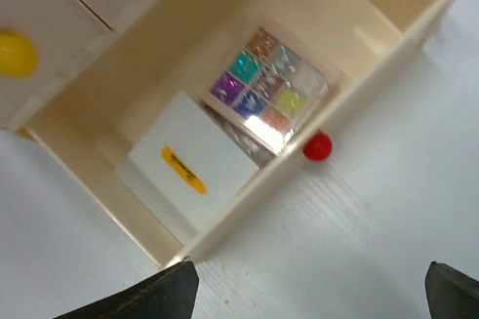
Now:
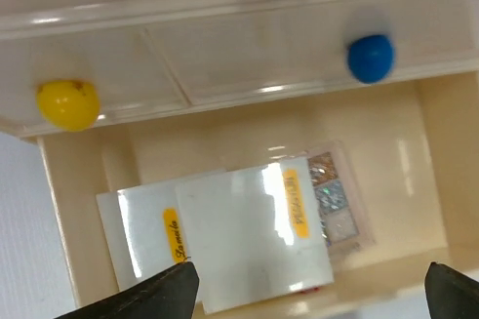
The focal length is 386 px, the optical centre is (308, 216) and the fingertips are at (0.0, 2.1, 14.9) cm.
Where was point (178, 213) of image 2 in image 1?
[171, 148]
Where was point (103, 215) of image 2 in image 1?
[127, 181]
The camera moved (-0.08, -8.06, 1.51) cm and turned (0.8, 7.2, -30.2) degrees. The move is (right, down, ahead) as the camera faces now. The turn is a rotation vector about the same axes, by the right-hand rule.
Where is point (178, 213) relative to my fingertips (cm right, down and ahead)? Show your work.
Match in image 1: (171, 148)
Lens distortion: small
With the camera's turn undone = (171, 148) rotated by (-0.8, -7.2, 30.2) degrees = (172, 75)
Parallax in y = 75 - 213 = -138 px
Pixels from centre = 75 - 216 = -141 px
Depth = (focal length * move down - pixels from centre * move ahead) / parallax = (386 * (-8.06) - (-141) * 1.51) / (-138) = (-3111.16 - (-212.91)) / (-138) = -2898.25 / (-138) = 21.0 cm
Right of the camera = (x - centre x) * depth / focal length = (178 - 308) * 21.0 / 386 = -7.1 cm
Down from the camera = (y - centre y) * depth / focal length = (213 - 216) * 21.0 / 386 = -0.2 cm
From the fingertips = (right, down, depth) - fingertips = (-7.1, -0.2, 21.0) - (0.0, 2.1, 14.9) = (-7.1, -2.3, 6.1) cm
Between the fingers? no
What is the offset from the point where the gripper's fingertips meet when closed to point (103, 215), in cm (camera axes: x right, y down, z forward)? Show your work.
Match in image 1: (127, 181)
Lens distortion: small
With the camera's turn undone = (127, 181) rotated by (-0.8, -7.2, 30.2) degrees = (111, 80)
Parallax in y = 80 - 215 = -135 px
Pixels from centre = 80 - 216 = -136 px
Depth = (focal length * move down - pixels from centre * move ahead) / parallax = (386 * (-8.06) - (-136) * 1.51) / (-135) = (-3111.16 - (-205.36)) / (-135) = -2905.8 / (-135) = 21.5 cm
Right of the camera = (x - centre x) * depth / focal length = (103 - 308) * 21.5 / 386 = -11.4 cm
Down from the camera = (y - centre y) * depth / focal length = (215 - 216) * 21.5 / 386 = -0.1 cm
From the fingertips = (right, down, depth) - fingertips = (-11.4, -0.1, 21.5) - (0.0, 2.1, 14.9) = (-11.4, -2.2, 6.6) cm
Between the fingers? no
